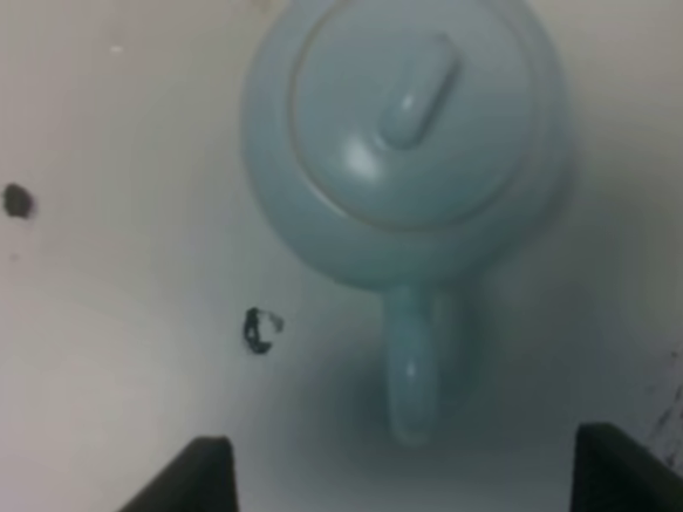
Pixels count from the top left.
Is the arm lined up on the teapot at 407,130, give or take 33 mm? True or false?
False

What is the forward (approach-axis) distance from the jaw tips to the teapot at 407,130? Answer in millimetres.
About 33 mm.

